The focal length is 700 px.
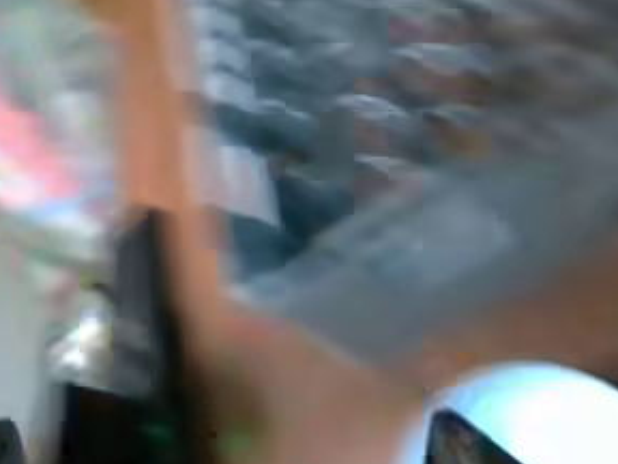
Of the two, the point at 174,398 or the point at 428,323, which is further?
the point at 174,398

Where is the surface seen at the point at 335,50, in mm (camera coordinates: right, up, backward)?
(17, 121, -470)

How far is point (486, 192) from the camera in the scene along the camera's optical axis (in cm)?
30.3

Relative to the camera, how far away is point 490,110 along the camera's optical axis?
40.8 cm

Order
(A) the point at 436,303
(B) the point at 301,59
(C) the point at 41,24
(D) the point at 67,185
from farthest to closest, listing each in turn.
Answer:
(D) the point at 67,185 → (C) the point at 41,24 → (B) the point at 301,59 → (A) the point at 436,303

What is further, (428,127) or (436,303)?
(428,127)

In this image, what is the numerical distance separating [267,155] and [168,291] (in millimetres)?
166

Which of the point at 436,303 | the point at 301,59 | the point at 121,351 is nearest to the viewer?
the point at 436,303

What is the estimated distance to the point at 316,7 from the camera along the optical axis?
48.8cm

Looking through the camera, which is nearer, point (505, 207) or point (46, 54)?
point (505, 207)

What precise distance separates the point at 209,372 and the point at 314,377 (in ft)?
0.309

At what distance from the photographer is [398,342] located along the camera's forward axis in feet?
1.311

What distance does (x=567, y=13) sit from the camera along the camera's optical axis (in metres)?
0.394

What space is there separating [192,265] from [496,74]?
10.40 inches

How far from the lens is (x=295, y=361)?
1.465ft

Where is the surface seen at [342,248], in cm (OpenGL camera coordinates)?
(1.4, -0.7, -31.9)

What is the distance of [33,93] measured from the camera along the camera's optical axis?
2.907 ft

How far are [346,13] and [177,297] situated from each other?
9.67 inches

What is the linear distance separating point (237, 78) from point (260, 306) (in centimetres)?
18.7

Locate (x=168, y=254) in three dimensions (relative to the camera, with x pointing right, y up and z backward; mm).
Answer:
(-116, -18, -566)

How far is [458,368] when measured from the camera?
14.86 inches

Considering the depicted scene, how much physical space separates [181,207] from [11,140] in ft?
1.604

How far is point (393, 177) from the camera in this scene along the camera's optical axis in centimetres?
43.1
